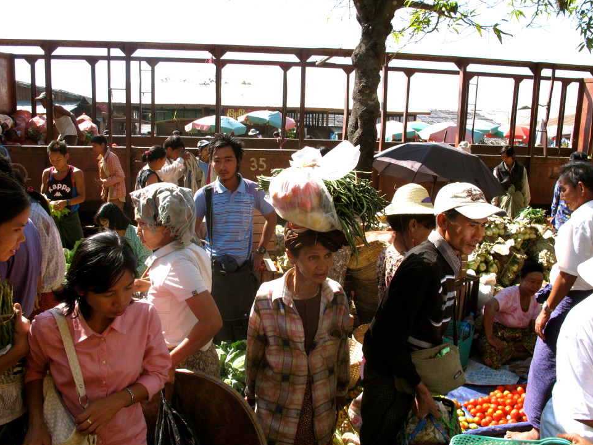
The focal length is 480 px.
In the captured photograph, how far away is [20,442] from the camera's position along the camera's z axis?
5.63 ft

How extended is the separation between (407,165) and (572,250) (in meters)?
2.47

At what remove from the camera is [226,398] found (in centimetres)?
199

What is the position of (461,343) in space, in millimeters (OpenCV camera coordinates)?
(1517, 1109, 4382)

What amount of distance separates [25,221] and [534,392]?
308 centimetres

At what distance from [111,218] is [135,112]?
28.0 meters

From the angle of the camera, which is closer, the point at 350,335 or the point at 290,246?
the point at 290,246

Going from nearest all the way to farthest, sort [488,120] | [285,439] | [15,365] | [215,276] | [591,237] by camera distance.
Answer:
[15,365] < [285,439] < [591,237] < [215,276] < [488,120]

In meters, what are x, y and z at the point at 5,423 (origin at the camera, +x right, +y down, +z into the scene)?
(-1.01, 0.69, 1.64)

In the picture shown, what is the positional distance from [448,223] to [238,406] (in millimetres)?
1317

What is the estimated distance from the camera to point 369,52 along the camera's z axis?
5.19 meters

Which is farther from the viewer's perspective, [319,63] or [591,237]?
[319,63]

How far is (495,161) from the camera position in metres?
10.2

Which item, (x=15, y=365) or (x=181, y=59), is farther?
(x=181, y=59)

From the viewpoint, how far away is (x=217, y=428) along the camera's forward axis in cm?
202

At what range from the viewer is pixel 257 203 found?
165 inches

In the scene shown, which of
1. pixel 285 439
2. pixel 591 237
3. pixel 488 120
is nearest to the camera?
pixel 285 439

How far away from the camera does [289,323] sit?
2.26m

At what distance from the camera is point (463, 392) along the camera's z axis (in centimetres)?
427

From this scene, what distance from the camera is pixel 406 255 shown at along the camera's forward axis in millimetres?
2330

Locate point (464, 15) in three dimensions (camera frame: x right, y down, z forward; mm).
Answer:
(1646, -2028, 4645)

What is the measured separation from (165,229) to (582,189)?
3216 millimetres

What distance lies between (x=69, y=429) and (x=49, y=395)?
14 centimetres
